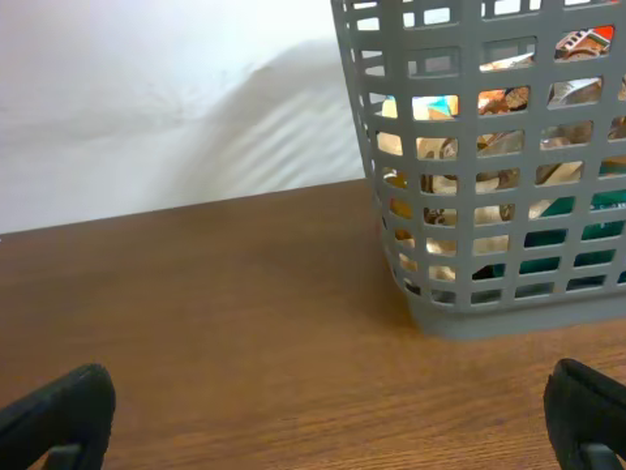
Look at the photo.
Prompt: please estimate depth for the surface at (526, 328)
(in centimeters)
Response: 32 centimeters

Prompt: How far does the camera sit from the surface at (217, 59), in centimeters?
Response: 55 centimeters

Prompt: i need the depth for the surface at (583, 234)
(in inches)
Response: 10 inches

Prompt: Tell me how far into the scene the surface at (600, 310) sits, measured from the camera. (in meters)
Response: 0.30 meters

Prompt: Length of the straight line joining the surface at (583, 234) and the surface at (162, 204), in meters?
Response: 0.56 meters

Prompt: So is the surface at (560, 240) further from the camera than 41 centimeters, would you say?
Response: No

